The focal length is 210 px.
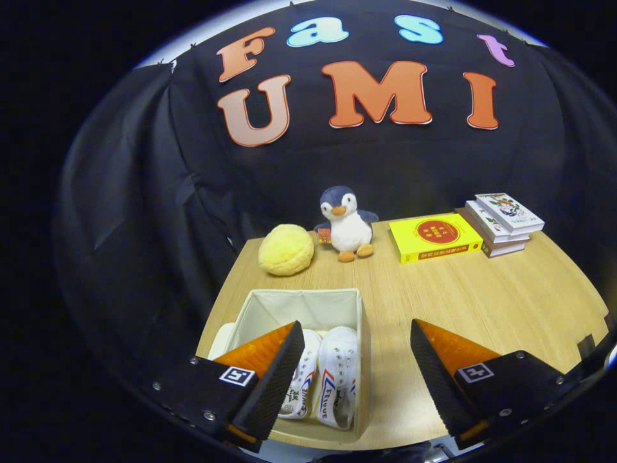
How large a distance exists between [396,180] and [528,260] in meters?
0.575

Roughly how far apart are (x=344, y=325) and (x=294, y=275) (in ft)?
0.910

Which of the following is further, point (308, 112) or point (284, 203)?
point (284, 203)

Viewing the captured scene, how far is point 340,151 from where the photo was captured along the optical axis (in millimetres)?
706

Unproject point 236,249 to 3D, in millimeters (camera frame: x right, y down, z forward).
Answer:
(-390, 103, 1092)

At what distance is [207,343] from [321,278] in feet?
1.261

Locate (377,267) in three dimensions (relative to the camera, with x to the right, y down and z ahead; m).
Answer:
(0.186, 0.112, 0.543)

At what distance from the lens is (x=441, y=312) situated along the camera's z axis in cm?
35.5

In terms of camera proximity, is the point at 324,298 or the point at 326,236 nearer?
the point at 324,298

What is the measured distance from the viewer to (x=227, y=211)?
988 mm

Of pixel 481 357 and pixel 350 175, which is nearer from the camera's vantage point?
pixel 481 357

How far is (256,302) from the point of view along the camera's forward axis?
0.348m

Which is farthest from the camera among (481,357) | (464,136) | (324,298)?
(464,136)

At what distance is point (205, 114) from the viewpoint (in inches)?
27.38

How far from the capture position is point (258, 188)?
88.8cm

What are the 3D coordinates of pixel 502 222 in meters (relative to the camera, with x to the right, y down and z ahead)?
(0.579, -0.042, 0.437)

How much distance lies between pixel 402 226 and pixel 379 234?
0.086 meters

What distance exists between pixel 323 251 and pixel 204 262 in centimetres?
67.2

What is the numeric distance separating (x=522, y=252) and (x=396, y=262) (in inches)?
16.89

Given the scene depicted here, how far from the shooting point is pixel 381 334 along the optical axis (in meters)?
0.361

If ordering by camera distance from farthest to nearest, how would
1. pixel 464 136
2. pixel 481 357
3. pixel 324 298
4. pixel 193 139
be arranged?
pixel 193 139, pixel 464 136, pixel 324 298, pixel 481 357

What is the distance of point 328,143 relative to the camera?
2.280 ft

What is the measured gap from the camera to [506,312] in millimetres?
275
